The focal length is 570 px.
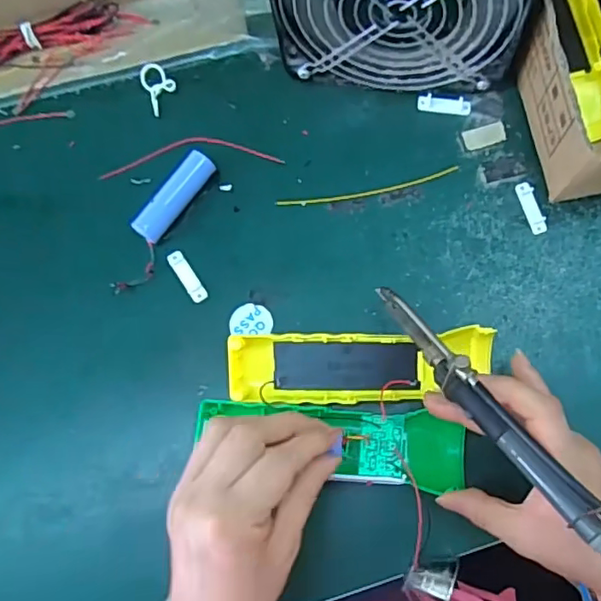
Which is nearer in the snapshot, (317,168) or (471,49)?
(471,49)

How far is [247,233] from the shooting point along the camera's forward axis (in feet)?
1.320

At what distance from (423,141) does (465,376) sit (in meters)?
0.194

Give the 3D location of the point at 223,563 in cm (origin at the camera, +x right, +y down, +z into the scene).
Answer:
(-3.3, 12.0, 25.4)

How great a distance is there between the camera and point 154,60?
446mm

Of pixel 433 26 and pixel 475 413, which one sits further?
pixel 433 26

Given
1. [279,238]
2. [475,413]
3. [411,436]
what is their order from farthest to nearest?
[279,238] → [411,436] → [475,413]

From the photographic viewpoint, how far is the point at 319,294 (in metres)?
0.384

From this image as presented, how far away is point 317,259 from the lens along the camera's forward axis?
39.1 centimetres

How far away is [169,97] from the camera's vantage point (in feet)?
1.426

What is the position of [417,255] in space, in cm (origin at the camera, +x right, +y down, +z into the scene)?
(8.2, -2.9, 38.3)

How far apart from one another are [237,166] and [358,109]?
0.311ft

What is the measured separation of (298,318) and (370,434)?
0.093 meters

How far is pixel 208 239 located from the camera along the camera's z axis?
40.4 cm

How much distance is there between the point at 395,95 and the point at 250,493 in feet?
0.972

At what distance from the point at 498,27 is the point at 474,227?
0.120 meters

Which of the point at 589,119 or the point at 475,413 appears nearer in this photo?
the point at 475,413

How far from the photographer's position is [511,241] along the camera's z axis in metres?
0.378

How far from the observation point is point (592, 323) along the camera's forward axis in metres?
0.356

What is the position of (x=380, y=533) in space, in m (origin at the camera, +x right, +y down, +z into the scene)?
(0.055, 0.155, 0.359)

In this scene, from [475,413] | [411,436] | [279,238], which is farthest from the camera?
[279,238]

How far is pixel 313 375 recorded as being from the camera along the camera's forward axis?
363 mm

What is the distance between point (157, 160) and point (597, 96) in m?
0.301
